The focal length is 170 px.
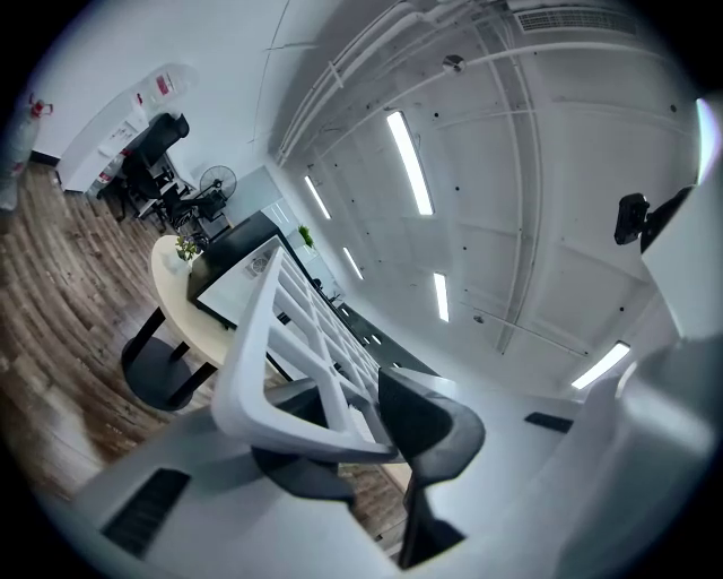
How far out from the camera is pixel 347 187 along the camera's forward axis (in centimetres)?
405.7

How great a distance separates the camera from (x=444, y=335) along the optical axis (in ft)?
13.384

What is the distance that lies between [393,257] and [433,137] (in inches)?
118.55

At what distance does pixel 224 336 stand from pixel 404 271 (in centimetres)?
435.9

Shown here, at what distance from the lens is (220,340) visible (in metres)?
0.578

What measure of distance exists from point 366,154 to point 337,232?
297.3 centimetres

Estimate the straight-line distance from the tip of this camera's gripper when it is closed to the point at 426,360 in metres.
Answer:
4.349

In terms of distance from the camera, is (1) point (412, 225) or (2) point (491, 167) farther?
(1) point (412, 225)

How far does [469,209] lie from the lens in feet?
7.173

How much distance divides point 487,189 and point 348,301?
5.246 metres

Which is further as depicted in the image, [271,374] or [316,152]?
[316,152]

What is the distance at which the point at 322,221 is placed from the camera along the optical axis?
17.111 ft

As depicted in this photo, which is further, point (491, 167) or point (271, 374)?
point (491, 167)

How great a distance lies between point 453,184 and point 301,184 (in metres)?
4.159

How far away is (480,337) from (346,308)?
4.305 metres

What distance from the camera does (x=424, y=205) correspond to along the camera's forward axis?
1.844 meters

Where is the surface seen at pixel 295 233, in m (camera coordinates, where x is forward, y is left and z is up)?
(0.871, 0.362, 0.297)

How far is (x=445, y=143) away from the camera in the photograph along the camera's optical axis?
5.799 feet

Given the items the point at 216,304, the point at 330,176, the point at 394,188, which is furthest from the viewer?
the point at 330,176

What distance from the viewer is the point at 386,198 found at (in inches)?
133.02

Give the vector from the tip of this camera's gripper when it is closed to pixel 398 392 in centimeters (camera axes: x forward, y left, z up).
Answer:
(-2.9, -1.1, -0.2)

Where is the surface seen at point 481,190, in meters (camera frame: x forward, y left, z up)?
(1.859, -1.634, 1.332)

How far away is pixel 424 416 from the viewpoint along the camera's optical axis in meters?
0.065

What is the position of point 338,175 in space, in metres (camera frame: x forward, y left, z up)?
(3.967, 0.617, 2.934)

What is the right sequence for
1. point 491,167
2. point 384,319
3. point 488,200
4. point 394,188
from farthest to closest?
point 384,319 > point 394,188 > point 488,200 > point 491,167

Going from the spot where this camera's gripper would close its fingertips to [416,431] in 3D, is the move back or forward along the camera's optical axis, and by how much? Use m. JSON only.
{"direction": "back", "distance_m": 0.043}

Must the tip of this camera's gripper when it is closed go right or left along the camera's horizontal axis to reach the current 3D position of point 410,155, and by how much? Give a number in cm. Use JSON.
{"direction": "right", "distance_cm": 50.5}
